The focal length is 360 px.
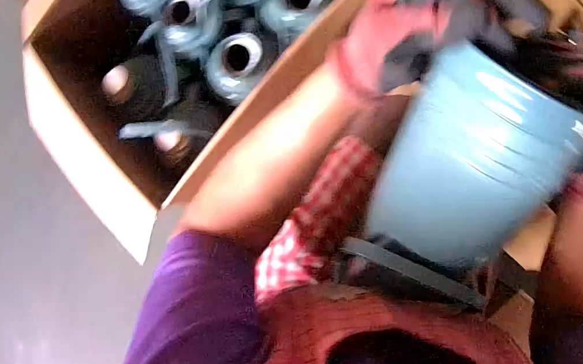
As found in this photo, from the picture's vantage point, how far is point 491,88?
17.1cm

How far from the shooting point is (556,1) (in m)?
0.446

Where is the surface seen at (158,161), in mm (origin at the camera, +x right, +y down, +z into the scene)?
(-198, -27, 507)

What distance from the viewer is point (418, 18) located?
0.580ft

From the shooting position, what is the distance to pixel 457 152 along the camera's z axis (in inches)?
8.03

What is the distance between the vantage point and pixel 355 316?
229 millimetres

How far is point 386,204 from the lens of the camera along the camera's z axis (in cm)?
28.5

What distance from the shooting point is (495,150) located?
0.185 meters

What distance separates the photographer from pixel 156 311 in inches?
8.55

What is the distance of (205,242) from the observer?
0.265 m

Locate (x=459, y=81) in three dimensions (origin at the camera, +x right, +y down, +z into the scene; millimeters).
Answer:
(96, -58, 184)

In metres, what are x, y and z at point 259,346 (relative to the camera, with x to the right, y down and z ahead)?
(-0.024, 0.105, 0.212)
